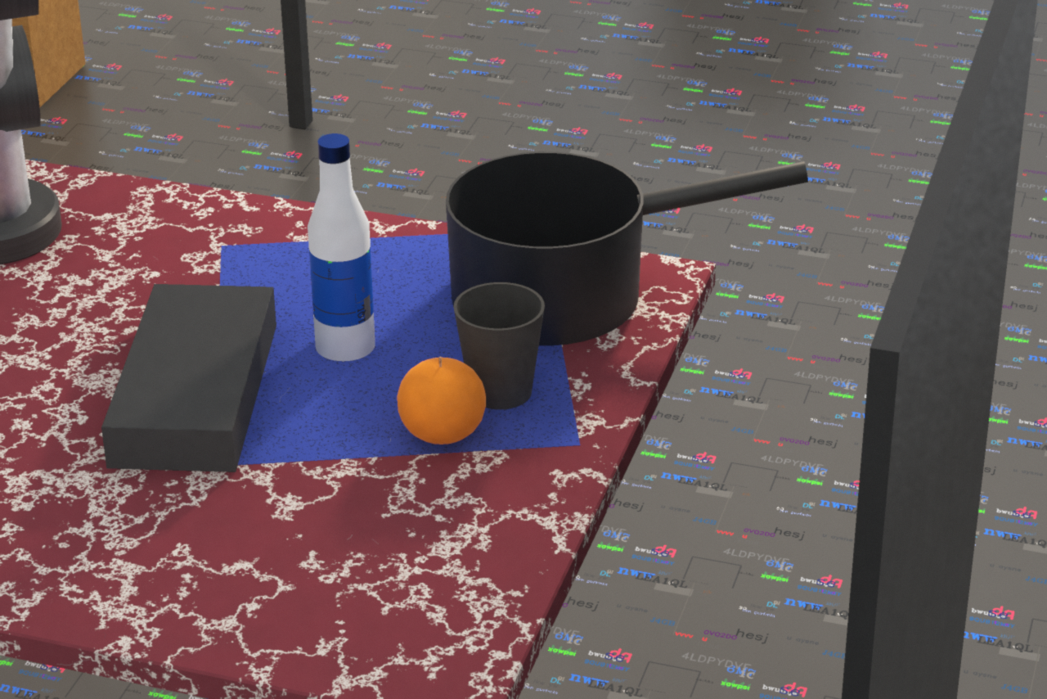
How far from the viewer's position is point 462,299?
2.315m

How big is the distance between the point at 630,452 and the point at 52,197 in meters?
0.740

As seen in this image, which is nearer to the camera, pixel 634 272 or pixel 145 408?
pixel 145 408

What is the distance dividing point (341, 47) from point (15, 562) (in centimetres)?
267.9

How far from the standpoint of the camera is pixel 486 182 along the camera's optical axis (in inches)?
98.99

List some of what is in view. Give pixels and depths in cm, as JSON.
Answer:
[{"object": "pot", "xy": [567, 215], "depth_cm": 255.5}, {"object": "cup", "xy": [501, 339], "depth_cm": 226.8}]

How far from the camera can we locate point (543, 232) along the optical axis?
2.569 m

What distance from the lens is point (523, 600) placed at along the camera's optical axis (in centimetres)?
208.1

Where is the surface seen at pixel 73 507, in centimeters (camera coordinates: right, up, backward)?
(-41.0, -14.4, -219.9)

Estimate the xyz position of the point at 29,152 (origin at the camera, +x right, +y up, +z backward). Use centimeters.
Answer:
(-88.8, 35.4, -434.0)

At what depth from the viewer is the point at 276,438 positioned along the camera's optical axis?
2.288 metres

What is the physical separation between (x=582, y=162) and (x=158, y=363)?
1.654ft

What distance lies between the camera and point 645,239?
13.321 feet

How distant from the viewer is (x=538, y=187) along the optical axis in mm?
2541

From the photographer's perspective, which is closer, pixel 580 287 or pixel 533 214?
pixel 580 287

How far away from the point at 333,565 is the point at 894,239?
2118mm

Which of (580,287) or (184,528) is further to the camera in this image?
(580,287)

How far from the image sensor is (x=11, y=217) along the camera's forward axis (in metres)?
2.573
